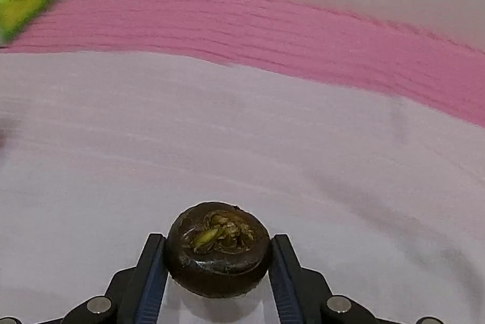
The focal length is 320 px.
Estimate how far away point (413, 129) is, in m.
0.207
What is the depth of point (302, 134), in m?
0.207
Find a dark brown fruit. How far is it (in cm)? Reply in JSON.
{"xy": [218, 249], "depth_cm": 10.8}
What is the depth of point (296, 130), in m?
0.210
